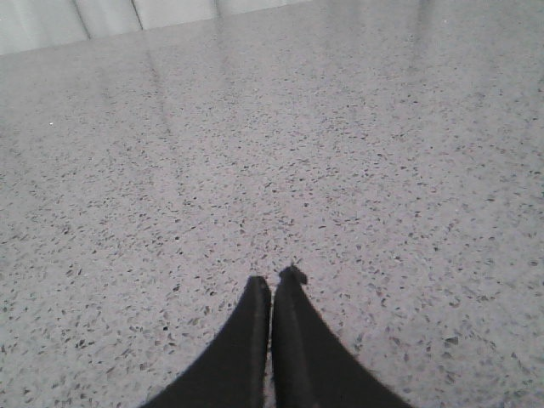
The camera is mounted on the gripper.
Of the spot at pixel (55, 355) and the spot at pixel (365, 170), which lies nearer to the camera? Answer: spot at pixel (55, 355)
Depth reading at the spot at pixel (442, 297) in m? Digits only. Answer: 0.157
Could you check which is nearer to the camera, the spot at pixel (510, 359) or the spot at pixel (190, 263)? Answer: spot at pixel (510, 359)
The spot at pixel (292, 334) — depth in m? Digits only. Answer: 0.083
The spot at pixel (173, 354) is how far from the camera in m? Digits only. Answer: 0.153
